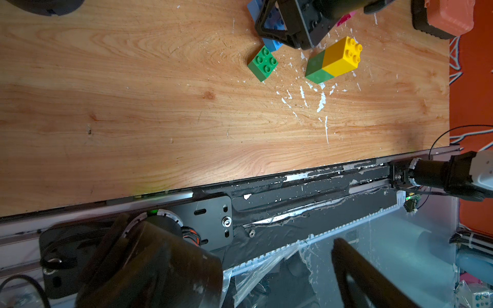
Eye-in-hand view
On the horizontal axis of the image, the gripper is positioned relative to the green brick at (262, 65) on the left.
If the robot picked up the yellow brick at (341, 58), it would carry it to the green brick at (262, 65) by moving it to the left in the frame.
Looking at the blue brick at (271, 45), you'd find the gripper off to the left in this shot.
